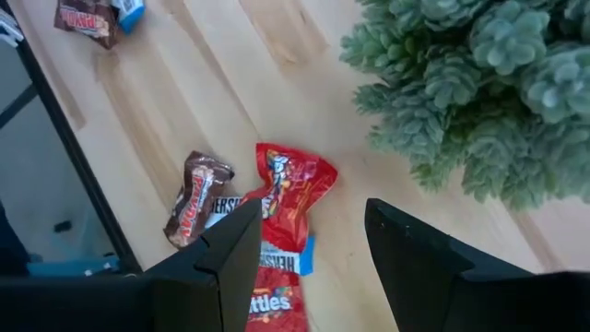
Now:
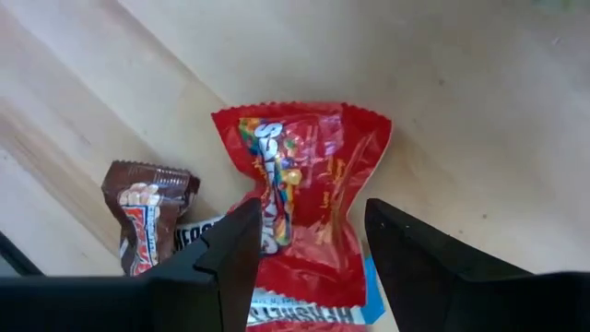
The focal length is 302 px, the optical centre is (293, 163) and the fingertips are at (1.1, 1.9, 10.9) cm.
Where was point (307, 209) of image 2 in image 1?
[288, 200]
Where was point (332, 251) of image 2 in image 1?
[293, 223]
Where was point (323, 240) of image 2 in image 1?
[290, 217]
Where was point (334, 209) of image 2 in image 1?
[300, 204]
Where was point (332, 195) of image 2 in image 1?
[301, 197]
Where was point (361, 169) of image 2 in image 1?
[319, 190]
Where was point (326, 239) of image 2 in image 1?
[292, 217]
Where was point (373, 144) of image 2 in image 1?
[328, 180]
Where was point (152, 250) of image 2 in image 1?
[200, 202]
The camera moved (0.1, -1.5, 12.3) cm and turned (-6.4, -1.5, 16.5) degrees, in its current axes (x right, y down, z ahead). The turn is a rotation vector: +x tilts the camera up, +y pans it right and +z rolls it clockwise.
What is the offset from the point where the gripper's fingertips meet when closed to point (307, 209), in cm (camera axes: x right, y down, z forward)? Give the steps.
Match in image 1: (288, 200)
Lens distortion: small
With the camera's turn undone = (288, 200) rotated by (6.4, 1.5, -16.5) degrees = (302, 165)
Disparity in y = 165 - 209 = -44 px
Pixels from centre = 165 - 163 = 2 px
Depth = (focal length * move down - pixels from centre * move ahead) / disparity = (302 * (-1.5) - 2 * 12.3) / (-44) = (-453 - 24.6) / (-44) = -477.6 / (-44) = 10.9 cm
Right of the camera = (x - centre x) * depth / focal length = (307 - 293) * 10.9 / 302 = 0.5 cm
Down from the camera = (y - centre y) * depth / focal length = (209 - 163) * 10.9 / 302 = 1.7 cm
Offset = (right, down, depth) - fingertips = (0.5, 1.7, 10.9) - (1.1, 1.9, 10.9) = (-0.6, -0.2, 0.0) cm
Between the fingers? yes
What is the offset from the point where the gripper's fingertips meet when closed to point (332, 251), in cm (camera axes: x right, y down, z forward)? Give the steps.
Match in image 1: (293, 223)
Lens distortion: small
With the camera's turn undone = (293, 223) rotated by (6.4, 1.5, -16.5) degrees = (313, 186)
Disparity in y = 186 - 251 = -65 px
Pixels from centre = 186 - 163 = 23 px
Depth = (focal length * move down - pixels from centre * move ahead) / disparity = (302 * (-1.5) - 23 * 12.3) / (-65) = (-453 - 282.9) / (-65) = -735.9 / (-65) = 11.3 cm
Right of the camera = (x - centre x) * depth / focal length = (332 - 293) * 11.3 / 302 = 1.5 cm
Down from the camera = (y - centre y) * depth / focal length = (251 - 163) * 11.3 / 302 = 3.3 cm
Offset = (right, down, depth) - fingertips = (1.5, 3.3, 11.3) - (1.1, 1.9, 10.9) = (0.4, 1.4, 0.4) cm
Between the fingers? maybe
